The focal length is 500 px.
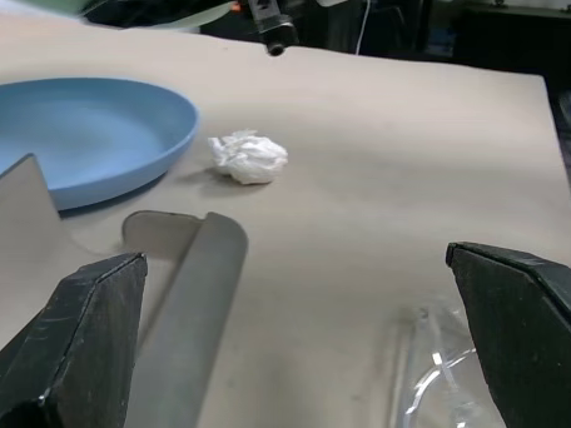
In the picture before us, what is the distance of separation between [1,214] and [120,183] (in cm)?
8.2

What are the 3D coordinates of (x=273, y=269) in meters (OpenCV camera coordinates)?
(-0.006, 0.026, 0.229)

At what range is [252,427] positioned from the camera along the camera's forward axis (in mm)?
160

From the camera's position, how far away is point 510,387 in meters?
0.08

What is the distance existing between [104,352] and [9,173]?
0.14 metres

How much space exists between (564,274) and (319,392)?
0.11 metres

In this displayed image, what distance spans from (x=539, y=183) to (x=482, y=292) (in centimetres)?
27.0

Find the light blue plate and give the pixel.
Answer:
(34, 139)

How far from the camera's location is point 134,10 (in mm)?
215

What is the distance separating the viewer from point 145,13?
8.55 inches

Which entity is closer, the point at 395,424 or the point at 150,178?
the point at 395,424

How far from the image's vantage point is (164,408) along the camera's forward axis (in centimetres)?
15.1

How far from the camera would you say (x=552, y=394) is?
0.07m

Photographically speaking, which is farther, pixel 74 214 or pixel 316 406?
pixel 74 214

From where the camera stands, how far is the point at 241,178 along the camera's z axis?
29.9 centimetres

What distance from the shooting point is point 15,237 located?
0.19m

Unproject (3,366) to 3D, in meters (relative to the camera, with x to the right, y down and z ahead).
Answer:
(-0.036, 0.019, 0.060)

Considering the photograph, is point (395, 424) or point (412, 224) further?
point (412, 224)
